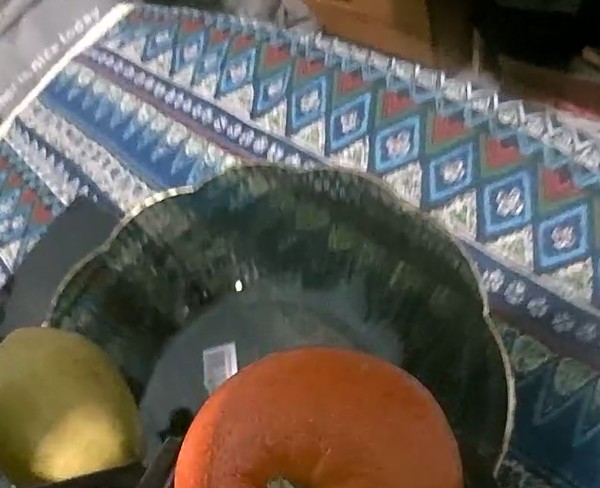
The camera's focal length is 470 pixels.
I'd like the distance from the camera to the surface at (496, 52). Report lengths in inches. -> Roughly 25.4 in.
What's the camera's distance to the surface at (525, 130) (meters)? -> Roughly 0.239 m from the viewpoint.
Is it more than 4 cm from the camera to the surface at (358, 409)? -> yes
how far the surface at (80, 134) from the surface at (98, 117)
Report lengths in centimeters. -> Estimated: 2.2 cm.
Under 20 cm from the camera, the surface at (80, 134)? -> no
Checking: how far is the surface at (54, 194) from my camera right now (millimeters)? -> Close to 366 mm.
